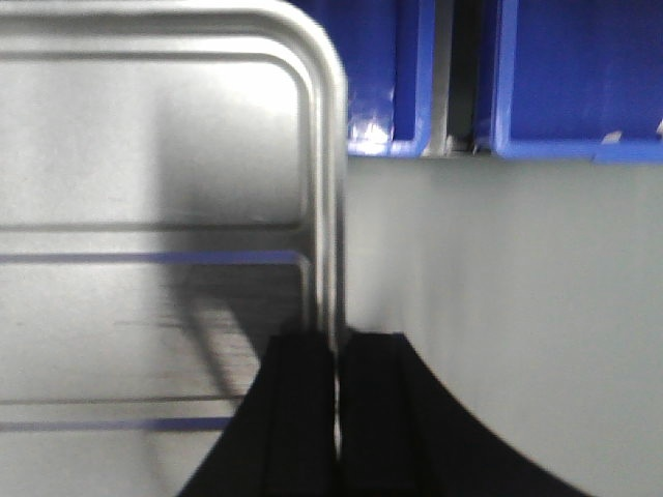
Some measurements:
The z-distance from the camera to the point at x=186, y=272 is 126 millimetres.
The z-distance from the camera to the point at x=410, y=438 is 82 millimetres.
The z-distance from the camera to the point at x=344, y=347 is 109 millimetres.
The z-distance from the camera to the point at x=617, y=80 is 751 millimetres.
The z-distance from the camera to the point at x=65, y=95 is 117 millimetres.
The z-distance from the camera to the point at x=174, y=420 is 134 millimetres.
